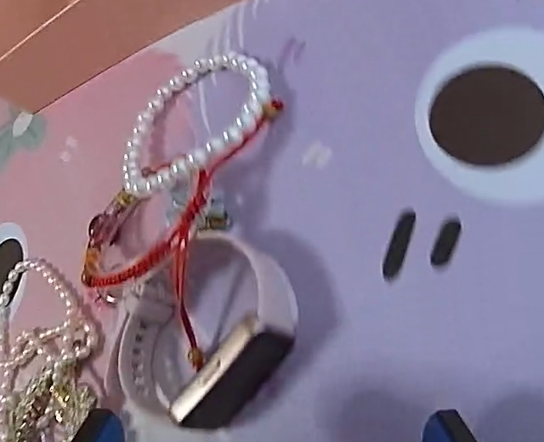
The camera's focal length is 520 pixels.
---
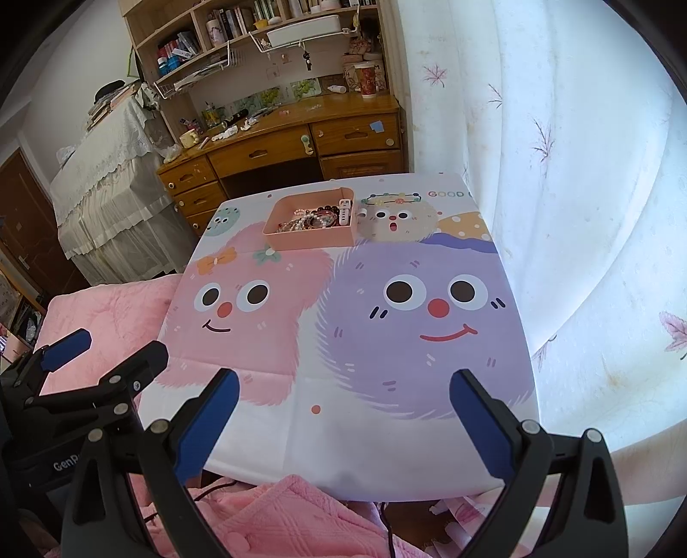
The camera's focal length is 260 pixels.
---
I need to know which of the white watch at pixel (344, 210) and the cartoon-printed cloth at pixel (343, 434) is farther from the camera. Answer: The white watch is deeper.
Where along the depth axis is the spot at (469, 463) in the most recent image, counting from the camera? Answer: It's roughly 24.9cm from the lens.
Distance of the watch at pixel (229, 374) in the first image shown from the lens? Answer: I'd estimate 15.0cm.
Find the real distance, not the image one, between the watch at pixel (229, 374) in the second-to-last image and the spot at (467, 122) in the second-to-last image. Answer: I get 11.0cm.
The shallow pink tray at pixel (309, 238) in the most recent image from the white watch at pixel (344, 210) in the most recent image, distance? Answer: They're about 8.3cm apart.
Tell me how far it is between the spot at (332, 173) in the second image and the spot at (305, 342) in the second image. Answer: About 88.8cm.
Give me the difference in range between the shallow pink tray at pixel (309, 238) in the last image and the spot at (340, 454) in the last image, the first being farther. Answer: Estimated 19.0cm.
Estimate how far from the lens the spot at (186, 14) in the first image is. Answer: Roughly 24.3cm.
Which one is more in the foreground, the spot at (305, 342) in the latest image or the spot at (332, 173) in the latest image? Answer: The closer one is the spot at (305, 342) in the latest image.
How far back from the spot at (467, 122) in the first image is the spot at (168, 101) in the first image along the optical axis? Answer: Depth difference is 7.4cm.
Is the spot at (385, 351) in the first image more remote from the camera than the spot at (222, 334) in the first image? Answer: no
